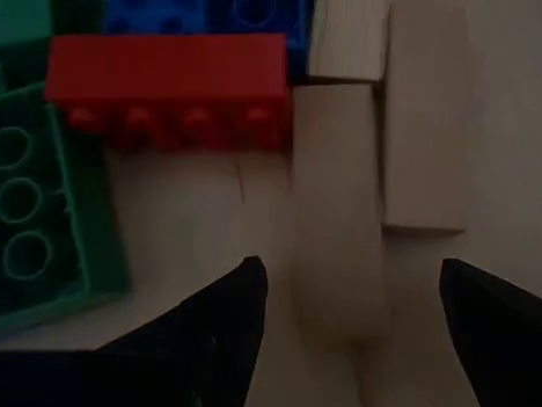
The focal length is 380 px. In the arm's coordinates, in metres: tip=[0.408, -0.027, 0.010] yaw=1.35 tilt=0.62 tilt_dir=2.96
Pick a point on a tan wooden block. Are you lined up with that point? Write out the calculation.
Tan wooden block: pixel (350, 21)
Spot straight below the gripper: (360, 277)
Gap right in the picture ~ -0.001 m
Gap up in the picture ~ 0.080 m
Picture right, in the arm's axes = (cos(yaw), sin(yaw)) = (cos(1.35), sin(1.35)) = (0.219, 0.976)
Picture up, in the arm's axes = (-sin(yaw), cos(yaw)) = (-0.976, 0.219)
Move = gap right * picture right + gap up * picture up = -0.001 * (0.219, 0.976) + 0.080 * (-0.976, 0.219) = (-0.078, 0.017) m
New position = tip + move = (0.408, -0.027) + (-0.078, 0.017) = (0.330, -0.010) m
Distance to move = sqrt((-0.078)**2 + 0.017**2) = 0.080 m
Lined up (within 0.02 m)? 0.080 >= 0.02, so no
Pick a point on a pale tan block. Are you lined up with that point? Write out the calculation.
Pale tan block: pixel (337, 264)
Spot straight below the gripper: (360, 277)
Gap right in the picture ~ -0.007 m
Gap up in the picture ~ 0.004 m
Picture right, in the arm's axes = (cos(yaw), sin(yaw)) = (cos(1.35), sin(1.35)) = (0.219, 0.976)
Picture up, in the arm's axes = (-sin(yaw), cos(yaw)) = (-0.976, 0.219)
Move = gap right * picture right + gap up * picture up = -0.007 * (0.219, 0.976) + 0.004 * (-0.976, 0.219) = (-0.005, -0.006) m
New position = tip + move = (0.408, -0.027) + (-0.005, -0.006) = (0.403, -0.033) m
Distance to move = sqrt((-0.005)**2 + (-0.006)**2) = 0.008 m
Lined up (within 0.02 m)? 0.008 < 0.02, so yes
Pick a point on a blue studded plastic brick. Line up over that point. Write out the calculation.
Blue studded plastic brick: pixel (133, 16)
Spot straight below the gripper: (360, 277)
Gap right in the picture ~ -0.069 m
Gap up in the picture ~ 0.078 m
Picture right, in the arm's axes = (cos(yaw), sin(yaw)) = (cos(1.35), sin(1.35)) = (0.219, 0.976)
Picture up, in the arm's axes = (-sin(yaw), cos(yaw)) = (-0.976, 0.219)
Move = gap right * picture right + gap up * picture up = -0.069 * (0.219, 0.976) + 0.078 * (-0.976, 0.219) = (-0.091, -0.050) m
New position = tip + move = (0.408, -0.027) + (-0.091, -0.050) = (0.317, -0.077) m
Distance to move = sqrt((-0.091)**2 + (-0.050)**2) = 0.104 m
Lined up before the move (within 0.02 m)? 0.104 >= 0.02, so no
